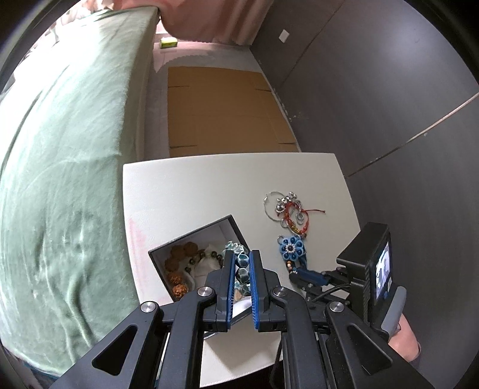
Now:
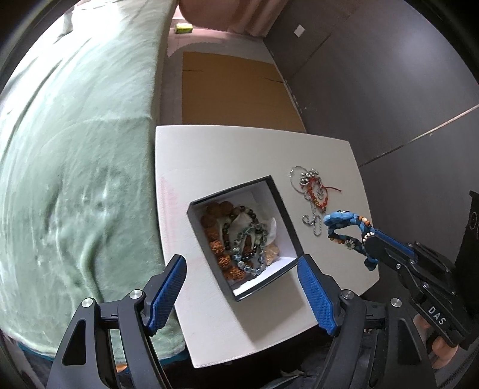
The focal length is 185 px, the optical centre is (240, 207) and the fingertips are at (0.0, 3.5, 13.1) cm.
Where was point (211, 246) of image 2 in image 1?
[174, 290]
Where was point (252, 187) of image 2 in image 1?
[217, 225]
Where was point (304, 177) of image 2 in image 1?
[280, 204]
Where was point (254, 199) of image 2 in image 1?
[223, 236]
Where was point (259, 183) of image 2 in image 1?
[222, 222]
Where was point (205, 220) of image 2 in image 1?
[168, 264]
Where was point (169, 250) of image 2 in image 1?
[141, 288]
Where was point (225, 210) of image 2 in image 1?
[189, 252]
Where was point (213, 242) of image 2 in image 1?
[176, 286]
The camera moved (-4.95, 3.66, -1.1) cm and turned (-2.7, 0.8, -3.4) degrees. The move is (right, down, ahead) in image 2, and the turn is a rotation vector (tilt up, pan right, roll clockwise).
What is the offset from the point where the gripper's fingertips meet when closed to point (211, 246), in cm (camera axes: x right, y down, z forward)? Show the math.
In image 1: (174, 290)
Lens distortion: too large to triangulate
Depth by eye ≈ 18.8 cm
Right of the camera ≈ -3.1 cm
Down from the camera ≈ 4.0 cm
Offset = (right, down, depth) − fingertips = (-3.1, 4.0, 18.8) − (0.0, 3.5, 13.1) = (-3.1, 0.5, 5.7) cm
If I closed now, would that point be between the fingertips? no
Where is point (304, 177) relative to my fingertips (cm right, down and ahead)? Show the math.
In image 1: (280, 204)
Lens distortion: too large to triangulate
Depth by eye ≈ 30.9 cm
Right of the camera ≈ 11.3 cm
Down from the camera ≈ -5.3 cm
Offset = (right, down, depth) − fingertips = (11.3, -5.3, 30.9) − (0.0, 3.5, 13.1) = (11.3, -8.8, 17.8) cm
If I closed now, would that point be between the fingertips? no
